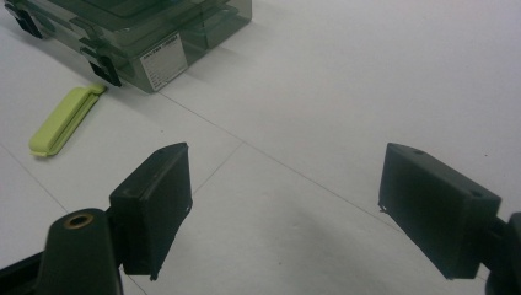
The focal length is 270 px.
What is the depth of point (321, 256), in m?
0.127
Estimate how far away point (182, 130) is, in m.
0.176
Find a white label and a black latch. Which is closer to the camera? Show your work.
White label: at (164, 62), depth ≈ 18.8 cm
Black latch: at (20, 15), depth ≈ 22.5 cm
Depths: 18.8 < 22.5
Answer: white label
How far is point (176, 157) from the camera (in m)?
0.085
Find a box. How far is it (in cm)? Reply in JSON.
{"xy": [140, 38], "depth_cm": 16.7}
